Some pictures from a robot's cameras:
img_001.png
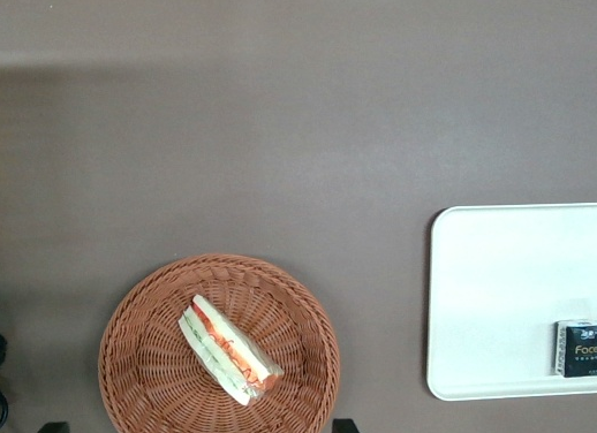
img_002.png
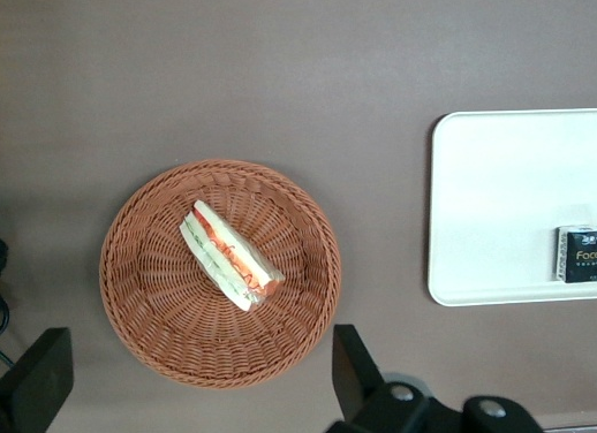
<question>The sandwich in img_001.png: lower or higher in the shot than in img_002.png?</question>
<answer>Lower.</answer>
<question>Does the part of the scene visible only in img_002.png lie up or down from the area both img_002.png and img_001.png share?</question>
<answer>Down.</answer>
